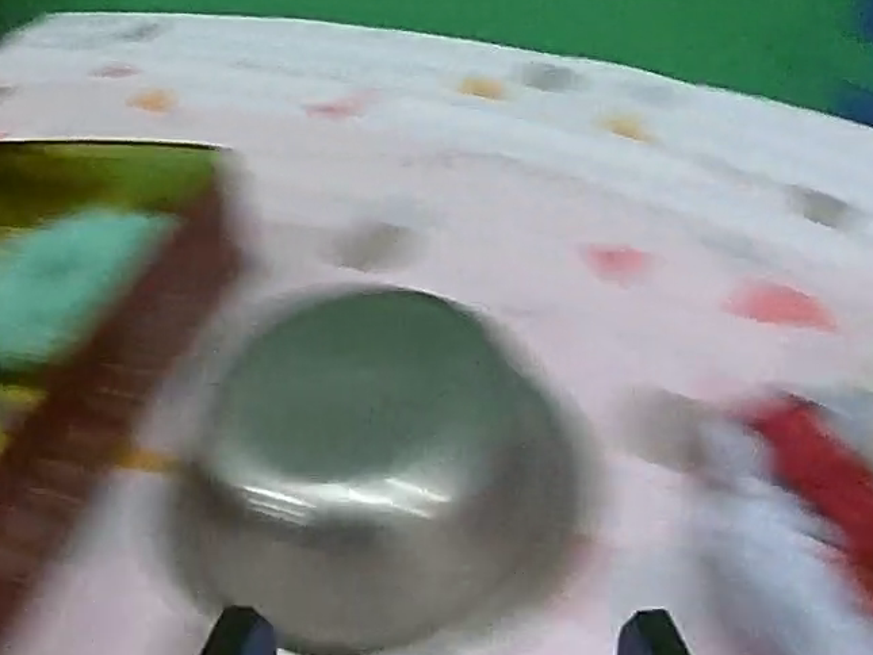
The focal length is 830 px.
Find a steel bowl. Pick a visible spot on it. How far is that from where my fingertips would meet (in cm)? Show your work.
Where the fingertips would meet: at (450, 632), depth ≈ 12.9 cm
Steel bowl: at (378, 485), depth ≈ 19.7 cm
Forward = object depth − fingertip depth = 19.7 − 12.9 = 6.8 cm
Right of the fingertips ≈ -1.6 cm
Down from the fingertips ≈ -1.7 cm
Straight-line distance = √(forward² + right² + down²) = √(6.8² + (-1.6)² + (-1.7)²) = 7.2 cm
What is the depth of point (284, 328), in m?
0.235
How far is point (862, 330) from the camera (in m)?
0.286
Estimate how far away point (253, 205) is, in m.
0.360
